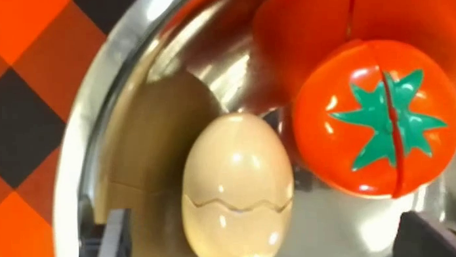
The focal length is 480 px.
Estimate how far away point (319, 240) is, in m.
0.21
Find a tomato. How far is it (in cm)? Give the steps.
Position in the image: (375, 106)
Edges: (376, 41), (376, 196)
Apparent size = 196 - 41 = 155 px
Real size ≈ 5.5 cm
Distance = focal length · real size / apparent size = 480 · 5.5 / 155 = 17.0 cm
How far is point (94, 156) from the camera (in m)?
0.15
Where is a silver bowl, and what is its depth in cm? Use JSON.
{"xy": [174, 75], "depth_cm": 16.6}
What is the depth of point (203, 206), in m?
0.18
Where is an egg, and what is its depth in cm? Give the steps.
Position in the image: (238, 183)
Edges: (182, 189), (293, 195)
Apparent size = √((293 - 182)² + (195 - 189)²) = 111 px
Real size ≈ 4.2 cm
Distance = focal length · real size / apparent size = 480 · 4.2 / 111 = 18.2 cm
